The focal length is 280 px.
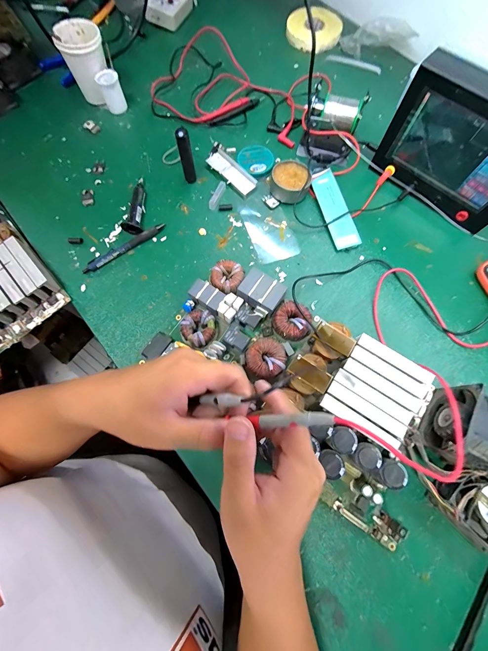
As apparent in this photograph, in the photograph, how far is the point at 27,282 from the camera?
37.1 cm

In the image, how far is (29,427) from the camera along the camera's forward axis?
26.5 centimetres

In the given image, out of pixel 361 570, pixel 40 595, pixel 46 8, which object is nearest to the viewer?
pixel 40 595

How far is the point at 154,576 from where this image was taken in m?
0.255

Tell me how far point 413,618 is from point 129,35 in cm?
104.7

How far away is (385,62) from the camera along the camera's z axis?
55.2 centimetres

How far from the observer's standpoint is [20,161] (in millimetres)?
477

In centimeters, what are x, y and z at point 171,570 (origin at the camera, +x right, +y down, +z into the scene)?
(-7.1, 24.0, 27.0)

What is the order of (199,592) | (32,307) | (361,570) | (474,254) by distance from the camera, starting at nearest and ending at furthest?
(199,592) < (361,570) < (32,307) < (474,254)

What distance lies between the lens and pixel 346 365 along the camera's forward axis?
341 mm

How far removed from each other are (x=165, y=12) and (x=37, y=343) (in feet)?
3.179

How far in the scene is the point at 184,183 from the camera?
1.516ft

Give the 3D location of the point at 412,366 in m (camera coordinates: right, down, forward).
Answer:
(0.208, 0.051, 0.340)

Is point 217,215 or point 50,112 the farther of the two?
point 50,112

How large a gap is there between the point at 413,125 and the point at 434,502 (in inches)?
19.50

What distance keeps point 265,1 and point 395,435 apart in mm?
919

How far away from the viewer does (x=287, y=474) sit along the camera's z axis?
7.57 inches

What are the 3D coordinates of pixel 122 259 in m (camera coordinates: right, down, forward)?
(-0.186, -0.101, 0.421)

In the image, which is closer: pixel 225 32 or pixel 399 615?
pixel 399 615

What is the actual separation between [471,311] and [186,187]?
1.570 feet

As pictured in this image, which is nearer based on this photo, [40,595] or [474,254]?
[40,595]

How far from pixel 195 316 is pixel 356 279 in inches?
9.65

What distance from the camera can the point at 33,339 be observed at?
0.937 meters
